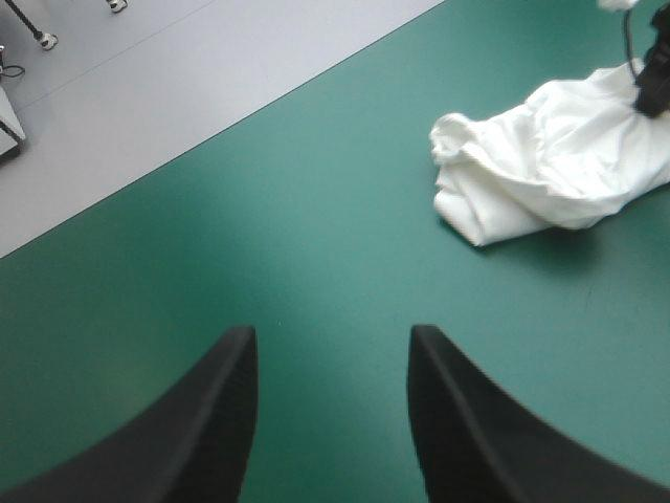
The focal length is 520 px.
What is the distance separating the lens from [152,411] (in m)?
0.081

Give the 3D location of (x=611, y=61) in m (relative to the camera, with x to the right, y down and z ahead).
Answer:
(0.327, -0.192, 0.609)

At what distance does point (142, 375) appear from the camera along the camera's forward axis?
0.539 m

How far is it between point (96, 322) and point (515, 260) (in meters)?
0.457

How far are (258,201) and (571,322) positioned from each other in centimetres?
36.0

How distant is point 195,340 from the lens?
0.546 metres

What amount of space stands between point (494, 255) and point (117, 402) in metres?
0.409

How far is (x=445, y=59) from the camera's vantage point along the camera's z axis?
674 mm

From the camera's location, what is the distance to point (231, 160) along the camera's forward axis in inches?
26.36

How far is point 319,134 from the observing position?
2.159 feet

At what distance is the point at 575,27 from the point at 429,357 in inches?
26.62

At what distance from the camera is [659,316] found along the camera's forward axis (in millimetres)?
453

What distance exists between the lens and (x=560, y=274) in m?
0.493

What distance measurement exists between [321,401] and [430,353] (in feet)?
1.336

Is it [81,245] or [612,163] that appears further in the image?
[81,245]

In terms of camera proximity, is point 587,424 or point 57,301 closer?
point 587,424

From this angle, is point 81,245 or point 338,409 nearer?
point 338,409

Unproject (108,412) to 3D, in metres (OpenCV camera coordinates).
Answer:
(-0.225, 0.189, 0.528)

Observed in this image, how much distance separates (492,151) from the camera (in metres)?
0.505

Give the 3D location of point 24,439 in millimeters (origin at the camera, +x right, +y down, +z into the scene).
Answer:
(-313, 219, 535)

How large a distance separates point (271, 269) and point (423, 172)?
0.204m
